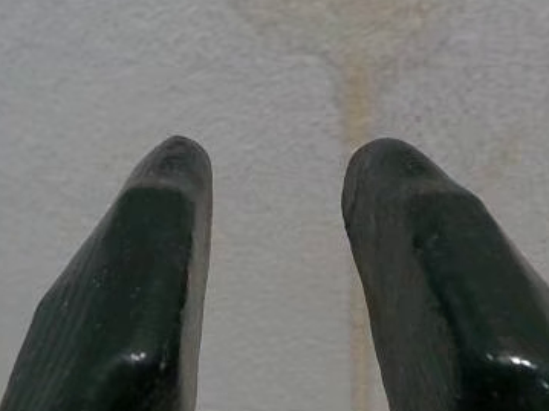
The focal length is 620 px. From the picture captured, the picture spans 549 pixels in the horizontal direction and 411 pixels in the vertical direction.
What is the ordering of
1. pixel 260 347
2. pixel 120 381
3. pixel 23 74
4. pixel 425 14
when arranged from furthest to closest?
pixel 260 347 → pixel 23 74 → pixel 425 14 → pixel 120 381

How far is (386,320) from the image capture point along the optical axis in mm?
82

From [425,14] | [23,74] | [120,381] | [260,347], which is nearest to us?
[120,381]

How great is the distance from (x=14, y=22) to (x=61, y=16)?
0.02 meters

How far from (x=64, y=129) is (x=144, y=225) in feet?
0.40

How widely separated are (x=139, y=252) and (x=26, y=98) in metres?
0.13

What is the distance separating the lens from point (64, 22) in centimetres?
15.9

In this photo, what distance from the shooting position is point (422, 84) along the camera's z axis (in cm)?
15.1

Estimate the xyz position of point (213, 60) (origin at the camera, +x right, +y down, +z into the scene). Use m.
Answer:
(-0.016, -0.038, 0.158)

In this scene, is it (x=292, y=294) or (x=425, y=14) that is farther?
(x=292, y=294)

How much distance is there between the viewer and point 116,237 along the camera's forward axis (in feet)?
0.22

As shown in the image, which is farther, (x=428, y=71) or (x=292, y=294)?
(x=292, y=294)

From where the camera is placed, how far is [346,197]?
0.11 m

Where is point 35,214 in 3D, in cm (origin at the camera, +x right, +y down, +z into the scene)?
(-7.9, 0.3, 20.2)

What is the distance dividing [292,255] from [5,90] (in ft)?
0.32

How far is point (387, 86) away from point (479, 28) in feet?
0.08

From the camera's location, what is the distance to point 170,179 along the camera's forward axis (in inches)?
3.13

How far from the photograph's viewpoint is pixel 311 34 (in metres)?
0.15

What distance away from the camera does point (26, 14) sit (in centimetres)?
16.0

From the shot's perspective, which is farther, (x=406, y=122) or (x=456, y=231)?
(x=406, y=122)

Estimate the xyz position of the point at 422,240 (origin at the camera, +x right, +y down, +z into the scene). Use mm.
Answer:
(16, 4, 70)

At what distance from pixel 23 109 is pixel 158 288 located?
0.14 metres

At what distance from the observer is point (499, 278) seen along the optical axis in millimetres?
66
